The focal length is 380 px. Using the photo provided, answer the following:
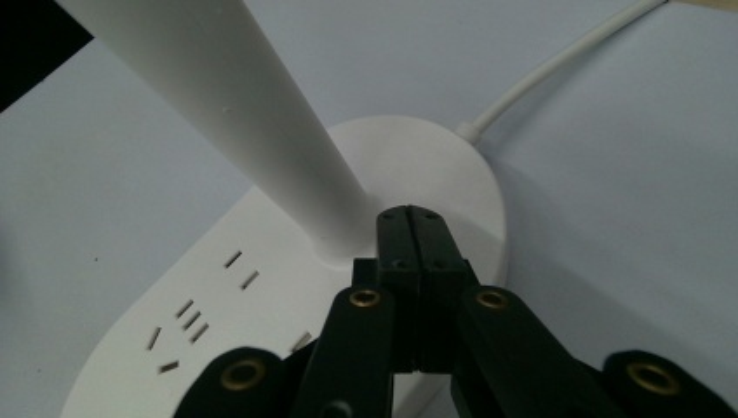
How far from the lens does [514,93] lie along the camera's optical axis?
160 mm

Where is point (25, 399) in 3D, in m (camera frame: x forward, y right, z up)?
(0.182, -0.165, -0.092)

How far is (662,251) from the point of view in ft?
0.402

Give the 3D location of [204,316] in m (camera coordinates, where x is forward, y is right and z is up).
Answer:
(0.132, -0.057, -0.038)

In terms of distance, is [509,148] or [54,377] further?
[54,377]

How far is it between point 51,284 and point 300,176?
21.6 centimetres

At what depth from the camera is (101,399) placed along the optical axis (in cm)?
13.0

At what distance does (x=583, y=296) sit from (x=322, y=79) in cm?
17.3

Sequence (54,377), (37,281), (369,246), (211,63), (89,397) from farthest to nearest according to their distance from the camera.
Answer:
(37,281) > (54,377) > (89,397) > (369,246) > (211,63)

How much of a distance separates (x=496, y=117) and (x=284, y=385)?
5.53 inches

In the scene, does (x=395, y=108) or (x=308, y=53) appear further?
(x=308, y=53)

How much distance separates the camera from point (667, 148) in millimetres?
137

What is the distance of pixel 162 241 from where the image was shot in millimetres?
202

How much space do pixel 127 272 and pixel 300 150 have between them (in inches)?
6.59

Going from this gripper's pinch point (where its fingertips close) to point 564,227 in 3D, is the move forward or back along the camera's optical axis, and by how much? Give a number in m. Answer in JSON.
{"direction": "forward", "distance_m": 0.024}

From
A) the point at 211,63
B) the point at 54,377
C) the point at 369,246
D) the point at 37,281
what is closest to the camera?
the point at 211,63

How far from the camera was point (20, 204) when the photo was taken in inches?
10.59

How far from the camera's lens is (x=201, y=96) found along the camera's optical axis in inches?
2.60

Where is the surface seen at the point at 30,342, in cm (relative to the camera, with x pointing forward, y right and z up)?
(19.9, -17.9, -7.1)

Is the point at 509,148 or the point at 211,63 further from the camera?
the point at 509,148

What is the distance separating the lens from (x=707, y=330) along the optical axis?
0.109 m

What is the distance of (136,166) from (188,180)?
5.3cm

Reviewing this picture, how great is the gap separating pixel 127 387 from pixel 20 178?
25.6 centimetres

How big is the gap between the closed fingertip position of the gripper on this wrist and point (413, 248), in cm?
3.1

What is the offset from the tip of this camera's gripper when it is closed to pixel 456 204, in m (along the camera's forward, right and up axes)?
(0.009, 0.020, 0.008)

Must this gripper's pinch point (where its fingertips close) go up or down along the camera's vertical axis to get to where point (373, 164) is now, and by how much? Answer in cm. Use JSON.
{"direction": "up", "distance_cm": 2.3}

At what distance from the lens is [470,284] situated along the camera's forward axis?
7.5cm
